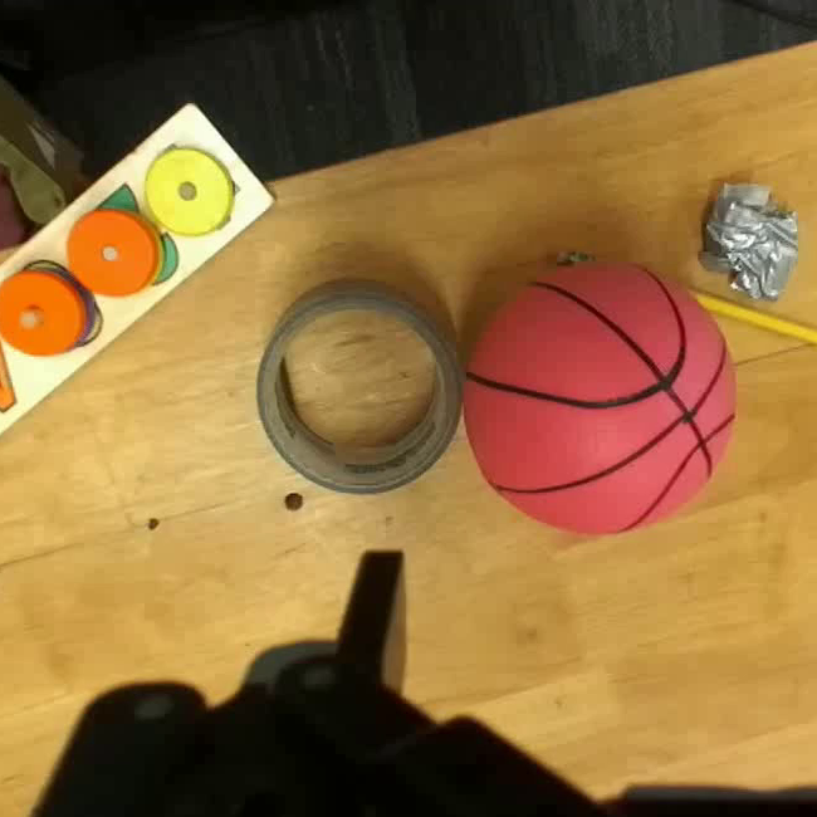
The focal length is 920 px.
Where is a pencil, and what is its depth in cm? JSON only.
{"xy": [783, 326], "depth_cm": 46.8}
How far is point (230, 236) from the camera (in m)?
0.413
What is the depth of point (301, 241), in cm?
42.8
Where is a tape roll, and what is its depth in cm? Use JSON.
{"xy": [360, 478], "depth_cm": 43.0}
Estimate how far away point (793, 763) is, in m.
0.557
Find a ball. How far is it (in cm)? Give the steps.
Position in the image: (600, 400)
Edges: (538, 521), (659, 278)
Size in the image = √((659 − 538)² + (521 − 278)²) = 271 px
Actual size ≈ 11.1 cm
Distance = focal length × actual size / size in the image = 920 × 11.1 / 271 = 37.7 cm
